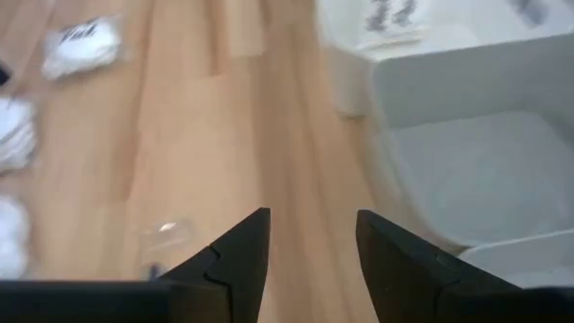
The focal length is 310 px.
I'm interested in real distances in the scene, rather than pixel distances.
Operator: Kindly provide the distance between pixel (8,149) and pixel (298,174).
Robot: Around 0.255 meters.
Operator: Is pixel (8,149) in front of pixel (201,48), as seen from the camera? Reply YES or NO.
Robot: YES.
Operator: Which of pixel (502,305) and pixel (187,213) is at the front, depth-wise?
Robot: Pixel (502,305).
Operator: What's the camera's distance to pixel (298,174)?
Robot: Around 0.261 meters.
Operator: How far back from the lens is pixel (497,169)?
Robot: Around 0.253 meters.
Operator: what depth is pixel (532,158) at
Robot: Around 0.257 meters.
